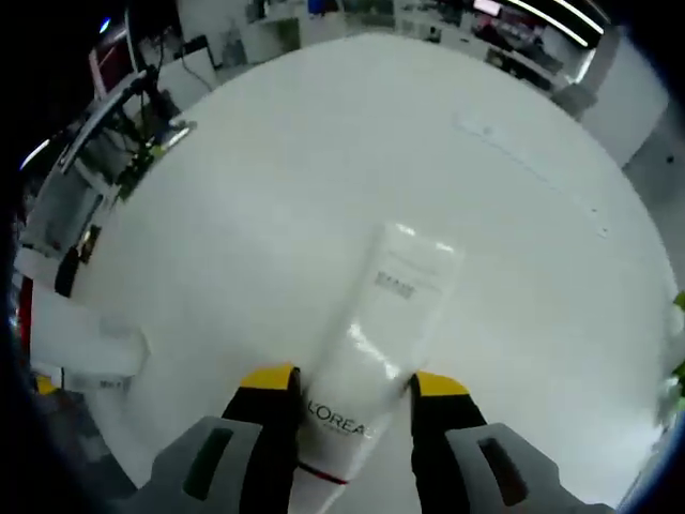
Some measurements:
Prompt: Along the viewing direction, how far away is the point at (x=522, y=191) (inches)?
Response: Somewhere near 7.1 in.

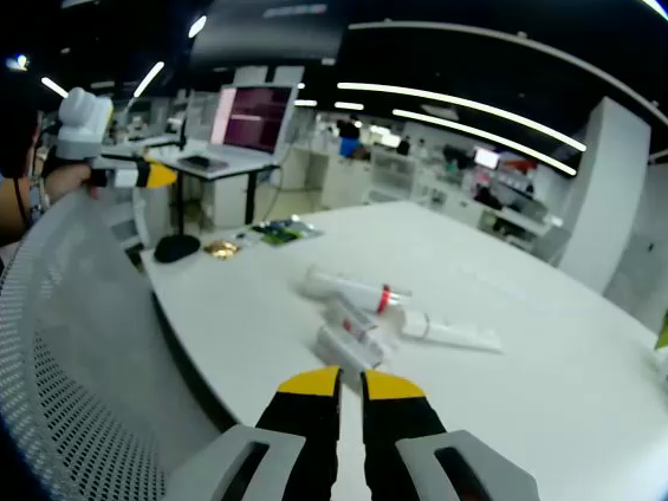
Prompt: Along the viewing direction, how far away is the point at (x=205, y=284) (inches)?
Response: Somewhere near 14.2 in.

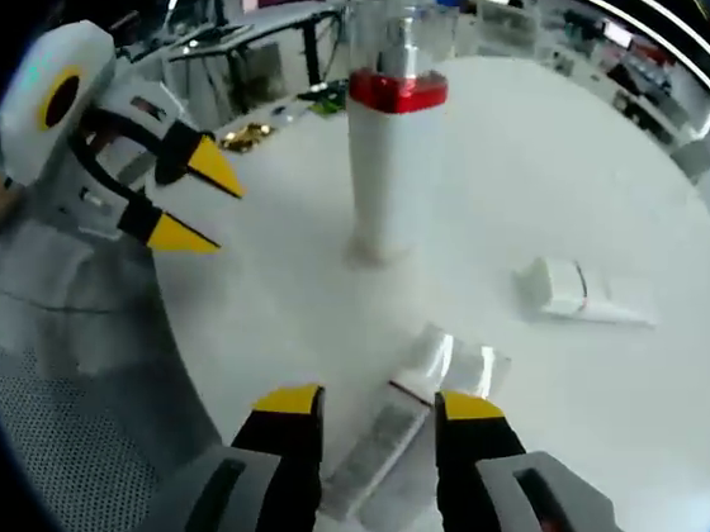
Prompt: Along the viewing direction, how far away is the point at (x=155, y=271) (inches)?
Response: Somewhere near 8.5 in.

